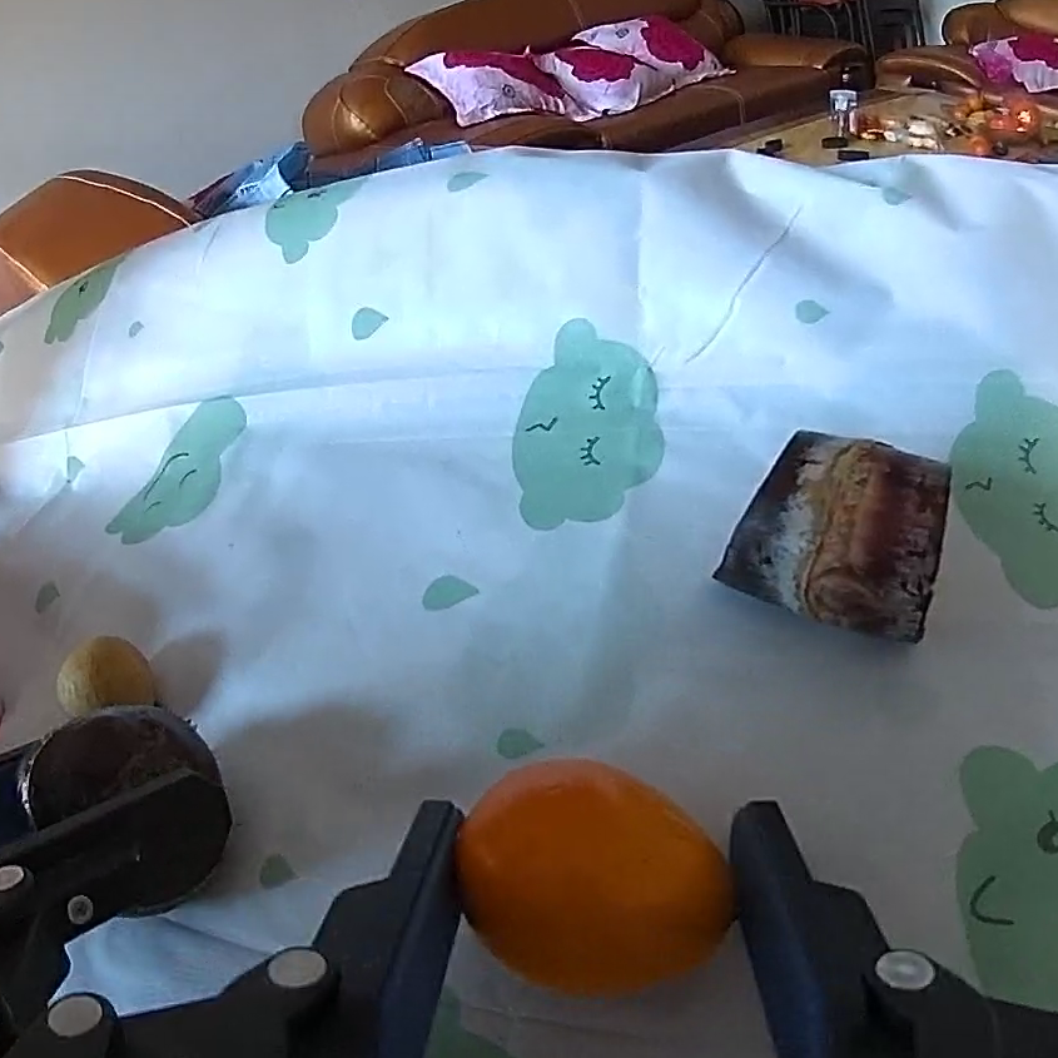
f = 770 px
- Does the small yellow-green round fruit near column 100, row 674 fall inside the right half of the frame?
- no
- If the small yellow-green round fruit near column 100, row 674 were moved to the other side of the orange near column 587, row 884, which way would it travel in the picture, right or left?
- right
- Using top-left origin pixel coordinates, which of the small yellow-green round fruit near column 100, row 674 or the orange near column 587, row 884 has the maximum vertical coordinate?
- the orange
